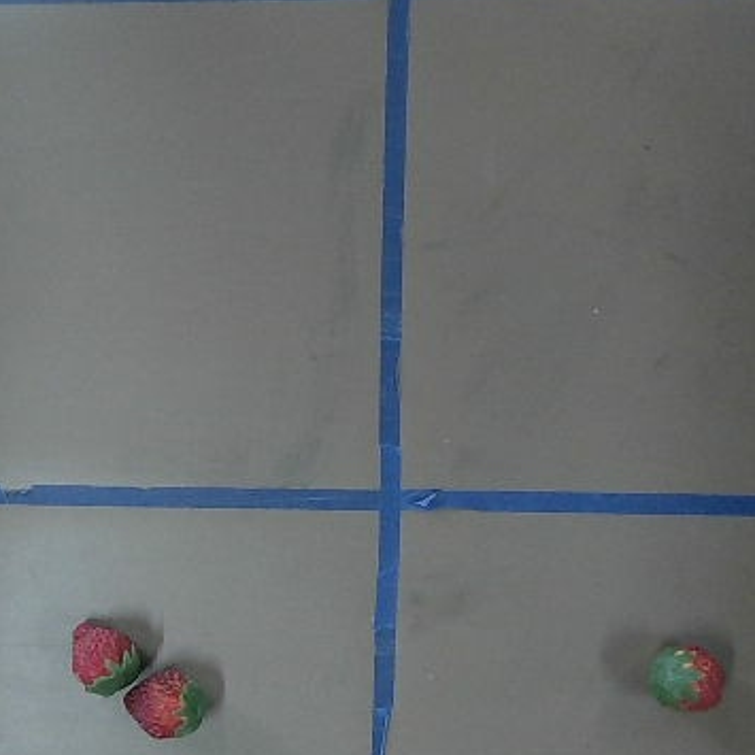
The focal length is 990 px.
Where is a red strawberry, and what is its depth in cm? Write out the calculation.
Location: (169, 705)
Edge pixels: (145, 681), (193, 729)
Span in the image = √((193 − 145)² + (729 − 681)²) = 68 px
True span ≈ 3.2 cm
Distance from the camera = focal length × true span ÷ span in the image = 990 × 3.2 ÷ 68 = 46.6 cm
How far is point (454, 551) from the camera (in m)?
0.47
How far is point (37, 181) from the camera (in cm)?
47.1
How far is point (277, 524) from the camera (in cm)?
47.6
